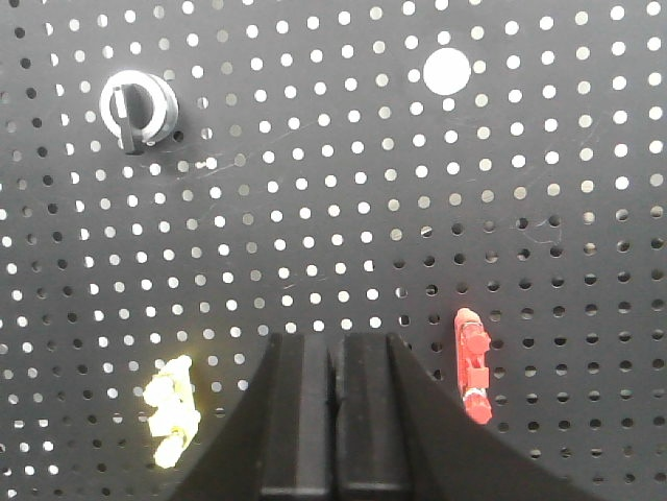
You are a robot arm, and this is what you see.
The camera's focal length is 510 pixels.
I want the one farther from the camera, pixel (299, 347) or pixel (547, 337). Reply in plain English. Pixel (547, 337) is the more distant one.
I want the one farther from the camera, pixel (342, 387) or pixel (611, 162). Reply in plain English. Pixel (611, 162) is the more distant one.
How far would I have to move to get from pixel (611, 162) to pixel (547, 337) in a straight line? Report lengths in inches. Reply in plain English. Just about 3.9 in.
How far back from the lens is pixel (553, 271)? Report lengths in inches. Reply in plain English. Depth: 10.9 in.
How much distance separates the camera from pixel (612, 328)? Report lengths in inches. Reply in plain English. Close to 11.0 in.
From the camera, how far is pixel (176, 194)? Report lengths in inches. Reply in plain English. Pixel (176, 194) sits about 11.5 in away.
